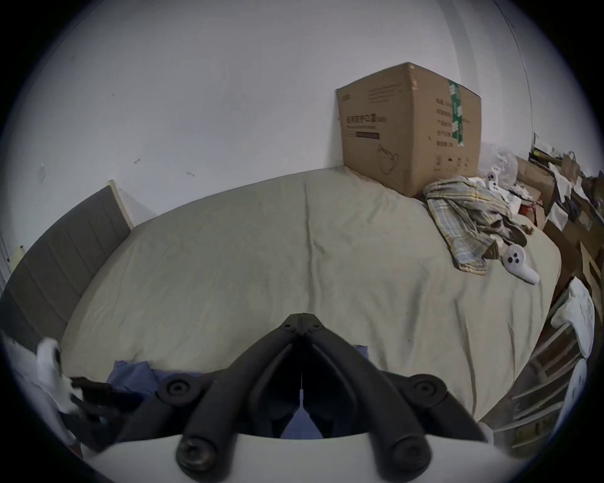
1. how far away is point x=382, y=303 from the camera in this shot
25.9 centimeters
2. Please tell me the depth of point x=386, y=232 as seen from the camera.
41.3 centimeters
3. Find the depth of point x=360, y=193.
62.3 centimeters
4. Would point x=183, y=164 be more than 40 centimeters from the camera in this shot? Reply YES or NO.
YES
